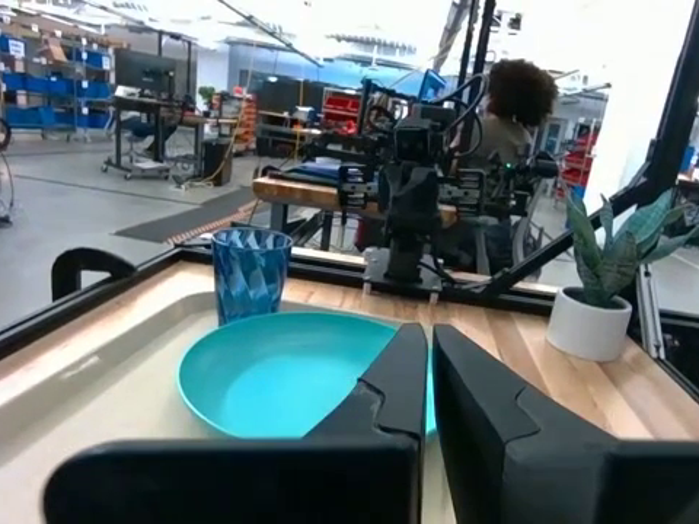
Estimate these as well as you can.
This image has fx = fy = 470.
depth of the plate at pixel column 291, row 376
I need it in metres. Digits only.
0.476

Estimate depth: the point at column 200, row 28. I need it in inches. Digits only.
217.7

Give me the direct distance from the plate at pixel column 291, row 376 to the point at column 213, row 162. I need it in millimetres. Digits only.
5611

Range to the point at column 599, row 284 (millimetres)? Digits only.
607

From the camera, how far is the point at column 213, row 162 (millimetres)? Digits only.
5721

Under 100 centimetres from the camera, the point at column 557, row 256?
yes

